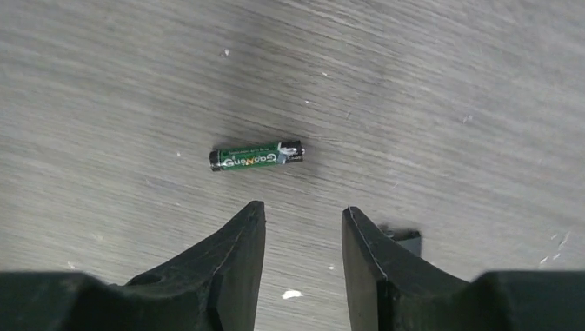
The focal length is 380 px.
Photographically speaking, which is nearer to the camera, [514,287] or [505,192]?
[514,287]

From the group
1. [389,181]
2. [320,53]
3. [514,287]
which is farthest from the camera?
[389,181]

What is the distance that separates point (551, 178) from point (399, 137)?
0.086 m

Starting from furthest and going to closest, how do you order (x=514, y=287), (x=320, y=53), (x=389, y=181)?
(x=389, y=181), (x=320, y=53), (x=514, y=287)

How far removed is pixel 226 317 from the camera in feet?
0.263

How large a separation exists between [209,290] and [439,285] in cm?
4.3

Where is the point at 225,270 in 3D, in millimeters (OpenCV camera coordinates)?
(-14, 22, 81)

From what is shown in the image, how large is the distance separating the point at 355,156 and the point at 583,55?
0.118 metres

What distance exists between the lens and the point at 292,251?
0.200 metres

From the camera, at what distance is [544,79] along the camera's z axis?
0.567ft

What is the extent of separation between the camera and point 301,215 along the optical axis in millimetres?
193

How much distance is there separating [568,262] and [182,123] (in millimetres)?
225

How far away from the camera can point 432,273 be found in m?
0.078

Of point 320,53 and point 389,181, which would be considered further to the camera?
point 389,181

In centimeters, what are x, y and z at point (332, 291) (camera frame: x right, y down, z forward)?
(2.2, 7.0, 20.8)

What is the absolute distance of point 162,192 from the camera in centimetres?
18.7

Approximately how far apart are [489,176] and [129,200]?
0.182 m

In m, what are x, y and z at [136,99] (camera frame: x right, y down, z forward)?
(-0.070, -0.030, 0.173)

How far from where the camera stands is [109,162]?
0.597 feet

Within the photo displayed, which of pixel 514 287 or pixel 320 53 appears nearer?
pixel 514 287

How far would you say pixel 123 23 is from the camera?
16.2 cm

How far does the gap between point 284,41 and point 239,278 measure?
11.0 cm

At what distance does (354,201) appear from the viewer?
19.1 cm
